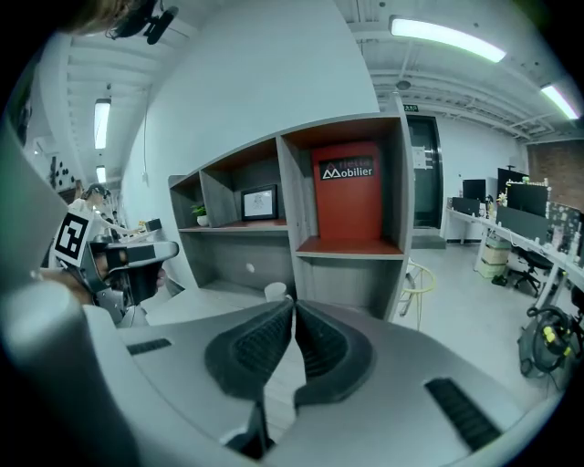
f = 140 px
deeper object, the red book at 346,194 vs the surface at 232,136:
surface at 232,136
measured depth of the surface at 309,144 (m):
0.321
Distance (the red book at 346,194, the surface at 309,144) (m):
0.162
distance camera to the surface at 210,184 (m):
0.429
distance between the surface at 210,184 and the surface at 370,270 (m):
0.622
